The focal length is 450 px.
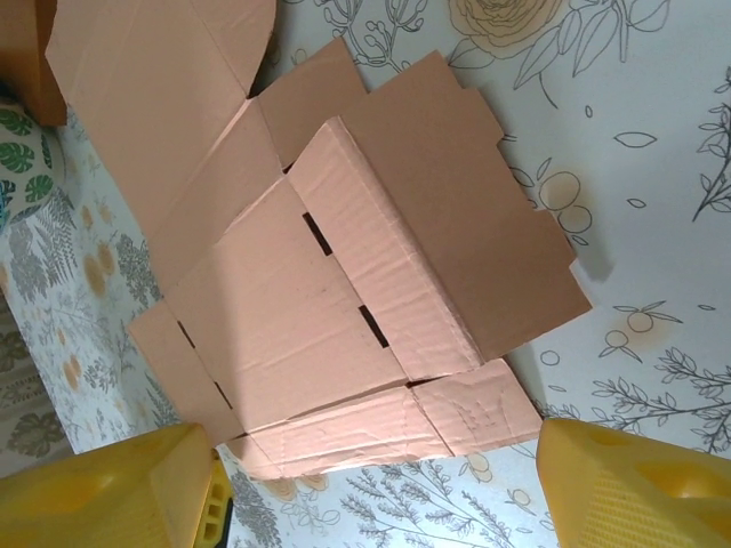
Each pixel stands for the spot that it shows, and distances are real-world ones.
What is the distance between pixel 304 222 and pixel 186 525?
0.394 feet

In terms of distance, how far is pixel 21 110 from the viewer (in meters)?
0.344

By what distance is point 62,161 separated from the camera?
1.226 ft

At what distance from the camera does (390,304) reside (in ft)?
0.548

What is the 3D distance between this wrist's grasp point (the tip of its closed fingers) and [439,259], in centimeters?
7.1

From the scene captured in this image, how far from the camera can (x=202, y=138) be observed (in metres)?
0.216

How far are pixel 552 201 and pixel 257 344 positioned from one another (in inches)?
6.15

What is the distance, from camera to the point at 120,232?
1.123 ft

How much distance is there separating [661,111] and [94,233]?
406 millimetres

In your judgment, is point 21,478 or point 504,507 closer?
point 21,478

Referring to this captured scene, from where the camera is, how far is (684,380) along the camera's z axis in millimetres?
130

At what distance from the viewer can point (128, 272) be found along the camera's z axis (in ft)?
1.158

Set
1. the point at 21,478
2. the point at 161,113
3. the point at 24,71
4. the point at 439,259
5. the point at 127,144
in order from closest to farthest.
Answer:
the point at 21,478
the point at 439,259
the point at 161,113
the point at 127,144
the point at 24,71

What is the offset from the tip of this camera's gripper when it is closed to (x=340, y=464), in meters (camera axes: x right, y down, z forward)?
(-0.016, 0.066, 0.143)

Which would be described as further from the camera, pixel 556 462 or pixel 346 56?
pixel 346 56

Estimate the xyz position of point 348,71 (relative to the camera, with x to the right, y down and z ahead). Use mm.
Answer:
(-8, -78, 172)

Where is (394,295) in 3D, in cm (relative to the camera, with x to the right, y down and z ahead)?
(0.9, 0.8, 16.3)

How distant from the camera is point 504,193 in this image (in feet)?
0.469

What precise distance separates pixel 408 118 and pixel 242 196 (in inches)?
3.66

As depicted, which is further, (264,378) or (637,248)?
(264,378)

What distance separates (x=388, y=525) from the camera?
9.16 inches

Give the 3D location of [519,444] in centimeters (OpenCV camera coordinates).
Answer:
(5.8, 6.6, 17.1)

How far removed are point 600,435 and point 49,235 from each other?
1.728 feet

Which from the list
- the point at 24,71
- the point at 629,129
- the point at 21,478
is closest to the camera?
the point at 21,478

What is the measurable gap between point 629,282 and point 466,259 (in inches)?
1.92

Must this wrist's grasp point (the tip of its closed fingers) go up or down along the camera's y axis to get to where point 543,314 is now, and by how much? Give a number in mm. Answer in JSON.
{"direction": "up", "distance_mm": 22}

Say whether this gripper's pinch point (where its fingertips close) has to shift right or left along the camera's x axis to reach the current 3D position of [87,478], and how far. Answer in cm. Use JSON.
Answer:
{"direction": "left", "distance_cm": 4.6}
